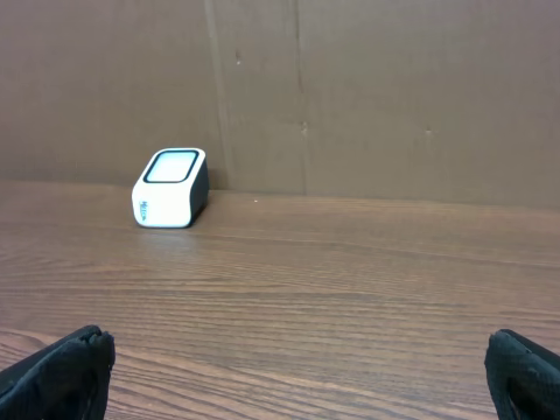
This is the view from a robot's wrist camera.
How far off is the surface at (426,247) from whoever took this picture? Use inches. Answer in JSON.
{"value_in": 18.6}
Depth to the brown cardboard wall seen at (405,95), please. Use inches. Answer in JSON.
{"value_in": 21.3}
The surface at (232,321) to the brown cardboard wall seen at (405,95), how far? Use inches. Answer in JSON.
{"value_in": 15.6}
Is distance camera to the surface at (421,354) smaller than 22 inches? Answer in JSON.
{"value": true}
